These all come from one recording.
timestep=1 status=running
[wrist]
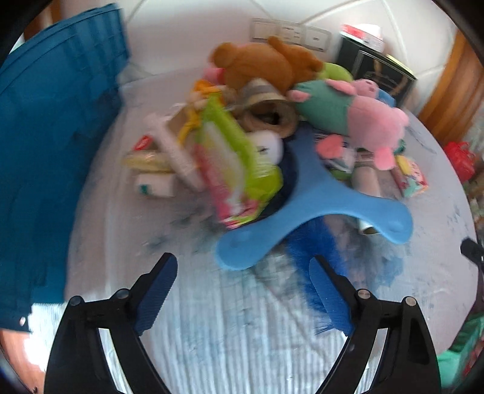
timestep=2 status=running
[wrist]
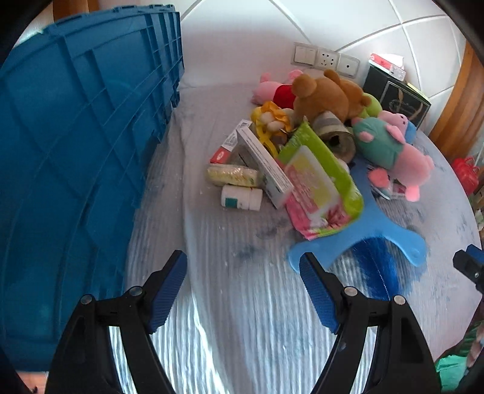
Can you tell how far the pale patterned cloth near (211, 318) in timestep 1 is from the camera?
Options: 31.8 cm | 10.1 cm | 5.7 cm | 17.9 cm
17.9 cm
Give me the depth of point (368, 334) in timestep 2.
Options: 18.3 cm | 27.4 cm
18.3 cm
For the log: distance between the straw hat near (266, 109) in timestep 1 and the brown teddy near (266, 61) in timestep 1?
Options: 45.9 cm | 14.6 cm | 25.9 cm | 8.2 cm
8.2 cm
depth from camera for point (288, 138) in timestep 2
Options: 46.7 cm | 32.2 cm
32.2 cm
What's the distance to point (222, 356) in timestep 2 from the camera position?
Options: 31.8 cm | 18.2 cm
18.2 cm
